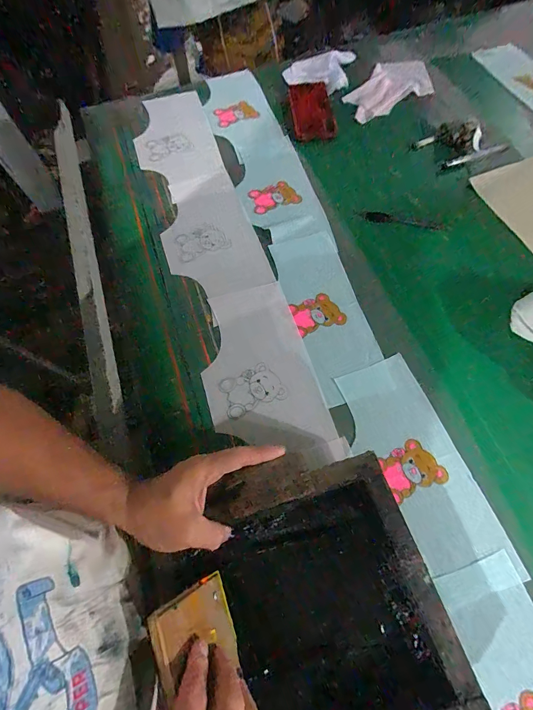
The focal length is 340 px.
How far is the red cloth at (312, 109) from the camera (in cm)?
70.2
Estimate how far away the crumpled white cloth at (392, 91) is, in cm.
72.4
